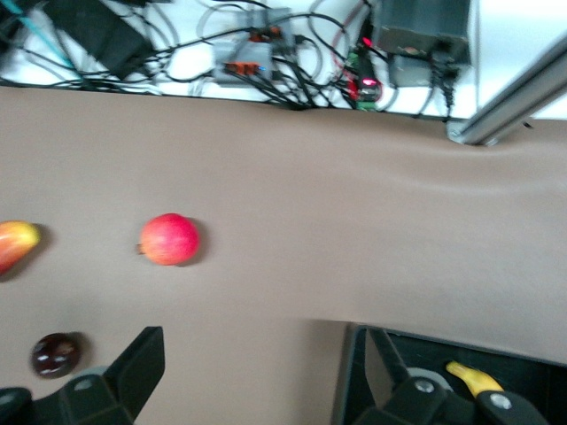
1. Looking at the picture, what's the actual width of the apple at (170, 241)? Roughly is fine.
about 0.08m
